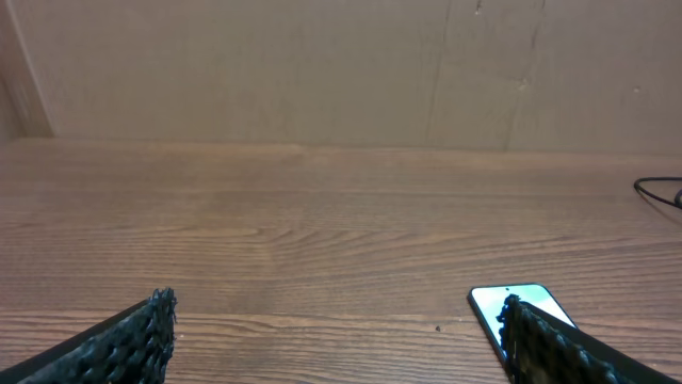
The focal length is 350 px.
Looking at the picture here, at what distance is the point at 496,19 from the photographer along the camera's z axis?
526mm

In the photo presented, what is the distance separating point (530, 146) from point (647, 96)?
7.85 inches

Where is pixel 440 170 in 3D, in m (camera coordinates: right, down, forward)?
(0.156, -0.036, 0.549)

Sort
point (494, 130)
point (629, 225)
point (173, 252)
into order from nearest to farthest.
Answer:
point (173, 252) < point (629, 225) < point (494, 130)

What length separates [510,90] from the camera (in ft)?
1.892

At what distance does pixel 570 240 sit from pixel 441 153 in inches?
10.16

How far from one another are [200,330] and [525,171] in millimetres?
513

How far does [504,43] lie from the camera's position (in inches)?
21.34

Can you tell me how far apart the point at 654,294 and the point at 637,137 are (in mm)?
418

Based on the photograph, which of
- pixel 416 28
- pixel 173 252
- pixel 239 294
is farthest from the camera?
pixel 416 28

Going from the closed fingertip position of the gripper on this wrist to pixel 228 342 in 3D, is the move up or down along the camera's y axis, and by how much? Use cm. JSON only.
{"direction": "down", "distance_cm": 8.6}

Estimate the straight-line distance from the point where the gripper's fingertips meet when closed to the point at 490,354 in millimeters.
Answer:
233

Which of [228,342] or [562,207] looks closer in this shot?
[228,342]

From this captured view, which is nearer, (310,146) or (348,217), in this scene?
(348,217)

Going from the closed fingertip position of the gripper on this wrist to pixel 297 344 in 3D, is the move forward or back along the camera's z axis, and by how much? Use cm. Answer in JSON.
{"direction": "forward", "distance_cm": 18.0}

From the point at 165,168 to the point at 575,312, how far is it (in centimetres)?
55.3

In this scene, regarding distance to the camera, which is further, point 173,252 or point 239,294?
point 173,252

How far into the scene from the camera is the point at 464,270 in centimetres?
35.4

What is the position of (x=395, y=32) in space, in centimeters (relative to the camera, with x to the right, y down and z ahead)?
(8.3, -24.8, 53.3)

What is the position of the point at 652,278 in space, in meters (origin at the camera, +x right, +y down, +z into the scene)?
(0.317, 0.088, 0.349)

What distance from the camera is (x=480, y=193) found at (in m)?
0.489

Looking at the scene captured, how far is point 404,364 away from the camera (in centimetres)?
26.3

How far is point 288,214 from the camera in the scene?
1.418 feet

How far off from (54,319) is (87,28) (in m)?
0.459

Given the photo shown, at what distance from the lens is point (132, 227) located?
0.400m

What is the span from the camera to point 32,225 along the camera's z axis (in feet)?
1.310

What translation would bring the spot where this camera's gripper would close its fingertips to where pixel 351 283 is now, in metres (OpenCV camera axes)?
(0.010, 0.053, 0.240)
